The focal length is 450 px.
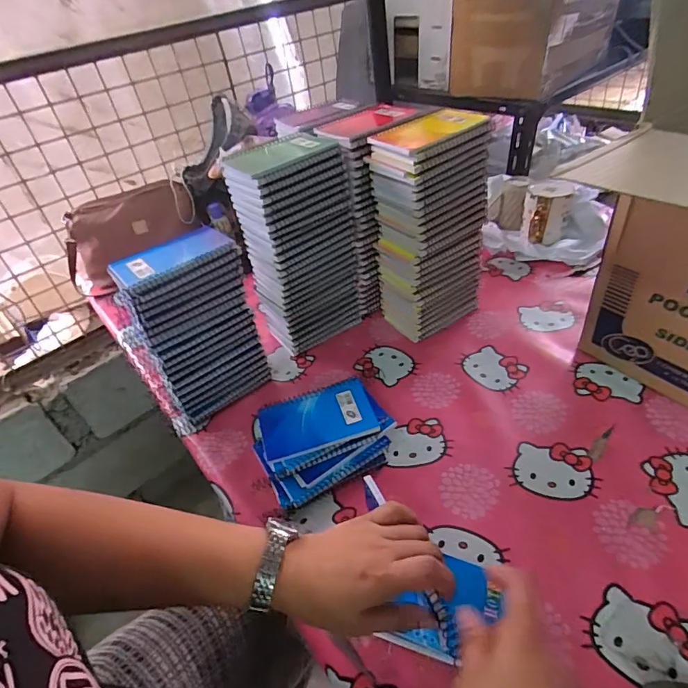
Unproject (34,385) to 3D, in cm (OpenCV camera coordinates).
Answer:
(-71.4, 9.5, 103.3)

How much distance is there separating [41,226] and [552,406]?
1.001 meters

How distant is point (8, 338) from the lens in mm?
976

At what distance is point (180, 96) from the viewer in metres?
0.980

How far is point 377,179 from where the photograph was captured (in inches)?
23.31

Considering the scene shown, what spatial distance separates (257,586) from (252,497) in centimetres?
19.9

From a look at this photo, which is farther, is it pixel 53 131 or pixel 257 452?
pixel 53 131

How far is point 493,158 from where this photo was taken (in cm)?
124.1

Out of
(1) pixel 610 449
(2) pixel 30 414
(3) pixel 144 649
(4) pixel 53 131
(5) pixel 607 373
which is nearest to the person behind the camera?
(3) pixel 144 649

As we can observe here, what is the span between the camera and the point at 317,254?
2.077 feet

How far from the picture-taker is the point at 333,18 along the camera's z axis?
106.9 cm

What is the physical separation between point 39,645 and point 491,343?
0.592 meters

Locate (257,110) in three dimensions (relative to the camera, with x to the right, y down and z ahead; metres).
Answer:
(-0.200, -0.538, 1.035)

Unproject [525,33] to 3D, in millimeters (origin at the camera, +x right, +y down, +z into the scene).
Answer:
(377, -646, 931)

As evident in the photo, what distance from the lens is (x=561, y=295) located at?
2.370 ft

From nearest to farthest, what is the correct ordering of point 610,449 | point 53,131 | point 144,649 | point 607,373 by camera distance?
1. point 144,649
2. point 610,449
3. point 607,373
4. point 53,131

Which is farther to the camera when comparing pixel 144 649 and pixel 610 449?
pixel 610 449

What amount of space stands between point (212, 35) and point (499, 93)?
659 millimetres

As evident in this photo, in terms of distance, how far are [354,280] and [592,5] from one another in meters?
0.864

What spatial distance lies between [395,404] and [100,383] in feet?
2.690

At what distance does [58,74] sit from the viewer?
0.823 metres

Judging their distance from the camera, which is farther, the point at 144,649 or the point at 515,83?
the point at 515,83

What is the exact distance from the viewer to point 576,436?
0.527m
